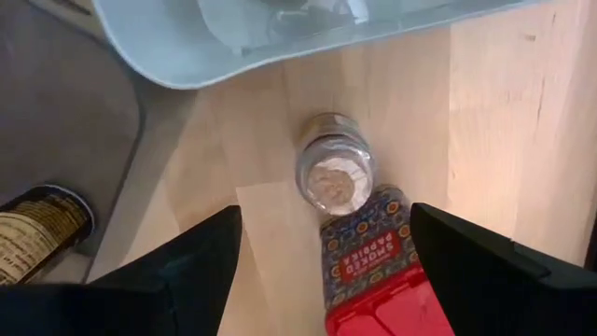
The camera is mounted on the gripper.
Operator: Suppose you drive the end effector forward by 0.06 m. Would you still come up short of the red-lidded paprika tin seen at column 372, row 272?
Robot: nope
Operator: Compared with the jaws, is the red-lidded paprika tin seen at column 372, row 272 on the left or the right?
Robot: right
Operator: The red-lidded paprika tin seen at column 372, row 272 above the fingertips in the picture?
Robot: nope
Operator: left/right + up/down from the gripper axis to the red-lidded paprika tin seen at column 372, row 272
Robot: right: 0.028 m, down: 0.048 m
